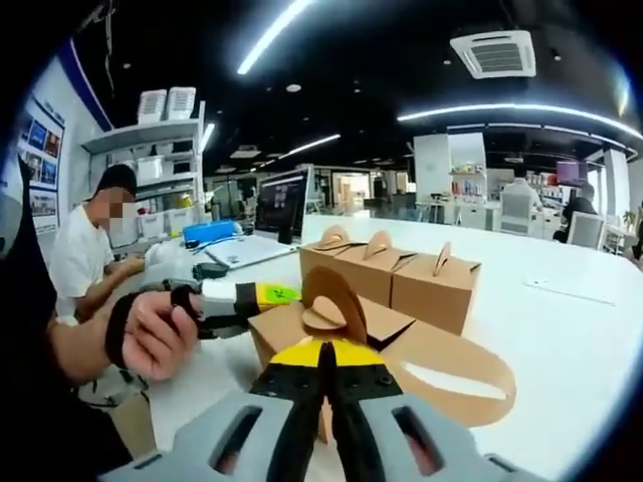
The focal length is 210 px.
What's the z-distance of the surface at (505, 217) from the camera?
Around 73.3 inches

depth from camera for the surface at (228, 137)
Around 166.1 inches

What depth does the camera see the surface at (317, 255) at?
Around 13.5 inches

